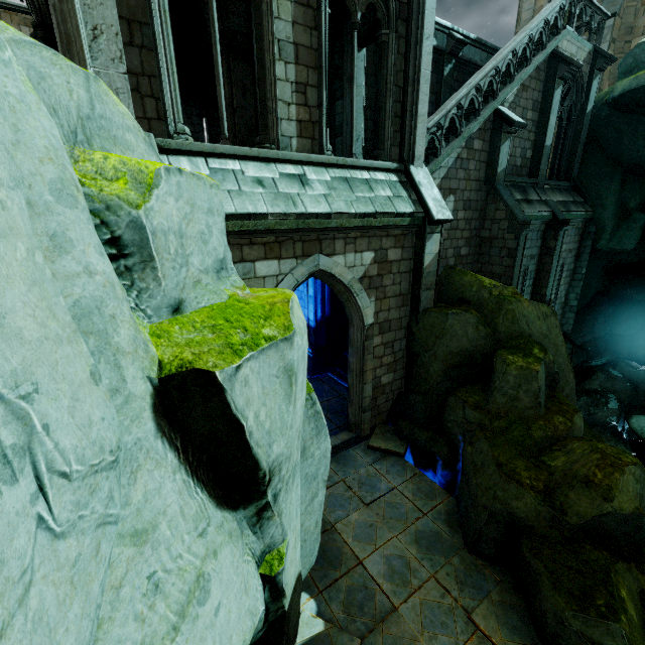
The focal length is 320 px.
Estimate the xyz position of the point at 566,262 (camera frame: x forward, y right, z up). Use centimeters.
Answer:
(1550, 1175, 288)

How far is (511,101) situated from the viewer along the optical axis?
38.4 feet

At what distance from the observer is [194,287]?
8.02 feet

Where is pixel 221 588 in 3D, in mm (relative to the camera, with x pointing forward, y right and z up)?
(2014, -632, -1658)

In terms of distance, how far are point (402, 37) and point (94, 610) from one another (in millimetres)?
10697

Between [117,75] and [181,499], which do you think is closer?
[181,499]

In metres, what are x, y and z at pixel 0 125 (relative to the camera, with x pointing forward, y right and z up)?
(1.23, -1.23, 0.75)

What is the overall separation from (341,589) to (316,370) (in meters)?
7.91

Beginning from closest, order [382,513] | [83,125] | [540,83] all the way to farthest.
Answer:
[83,125]
[382,513]
[540,83]

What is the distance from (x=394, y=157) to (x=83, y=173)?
827cm

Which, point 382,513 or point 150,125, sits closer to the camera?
point 150,125

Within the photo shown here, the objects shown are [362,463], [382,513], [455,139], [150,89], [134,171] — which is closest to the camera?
[134,171]

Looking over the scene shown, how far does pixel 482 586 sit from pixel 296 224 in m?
7.52

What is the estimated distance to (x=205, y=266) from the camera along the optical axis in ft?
8.57

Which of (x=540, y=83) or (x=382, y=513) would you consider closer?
(x=382, y=513)

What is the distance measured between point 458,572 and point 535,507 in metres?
1.89

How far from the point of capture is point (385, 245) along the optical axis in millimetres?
8227

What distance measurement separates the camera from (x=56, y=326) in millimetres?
1268

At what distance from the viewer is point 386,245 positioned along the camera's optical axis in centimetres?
824

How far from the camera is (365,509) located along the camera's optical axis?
729 cm

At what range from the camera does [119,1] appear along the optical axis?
16.1ft

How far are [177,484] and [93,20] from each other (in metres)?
6.39

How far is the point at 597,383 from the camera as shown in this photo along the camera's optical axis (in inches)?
864
